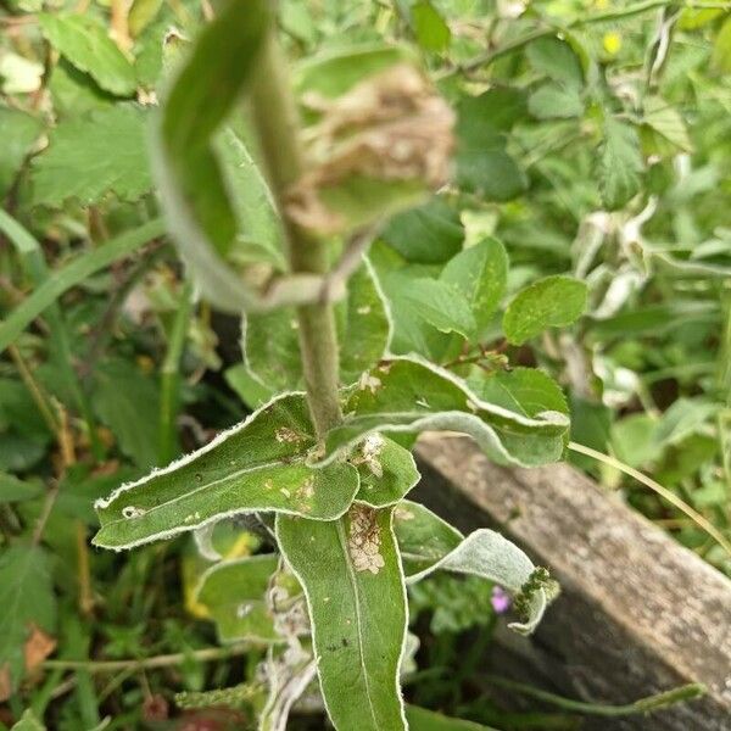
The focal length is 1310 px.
From the image, the width of the wooden plank is estimated at 8 cm.
Seen from the camera, of the hairy stem and the wooden plank the further one is the wooden plank.
